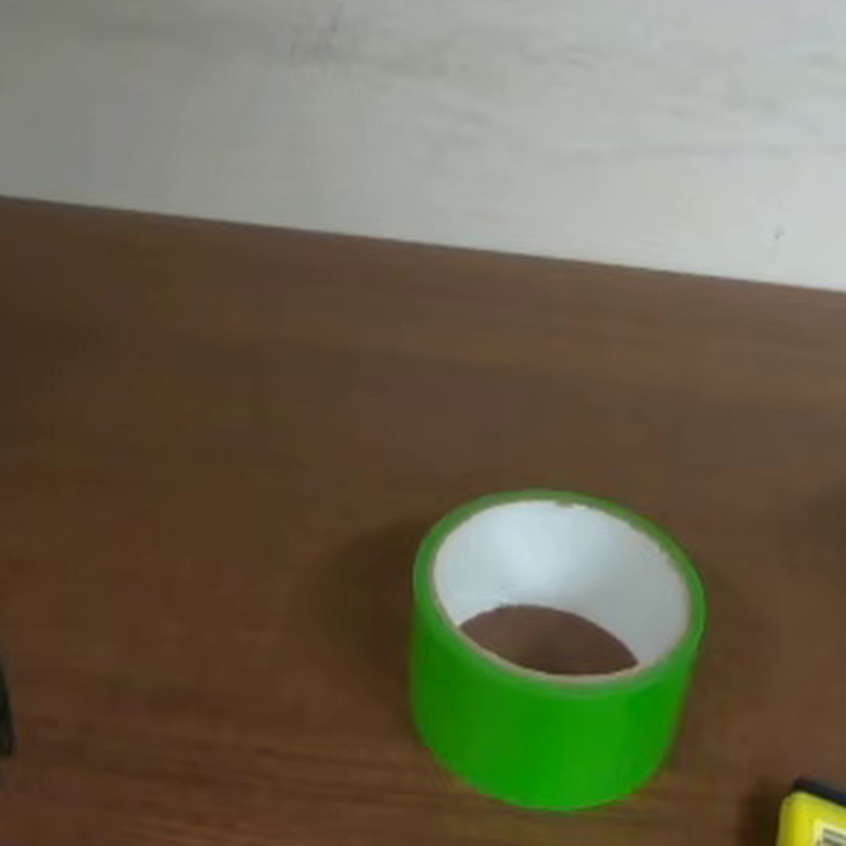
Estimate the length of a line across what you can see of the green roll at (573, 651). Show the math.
Real span: about 8.2 cm
Endpoints: (411, 645), (693, 656)
Apparent span = sqrt((693 - 411)^2 + (656 - 645)^2) = 282 px
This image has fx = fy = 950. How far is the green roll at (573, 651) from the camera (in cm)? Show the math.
Distance from the camera = focal length * real span / apparent span = 950 * 8.2 / 282 = 27.6 cm
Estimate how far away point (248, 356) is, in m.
0.490
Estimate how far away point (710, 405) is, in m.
0.485
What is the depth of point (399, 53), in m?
0.581
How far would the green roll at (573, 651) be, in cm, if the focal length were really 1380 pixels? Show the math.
Distance from the camera = focal length * real span / apparent span = 1380 * 8.2 / 282 = 40.1 cm
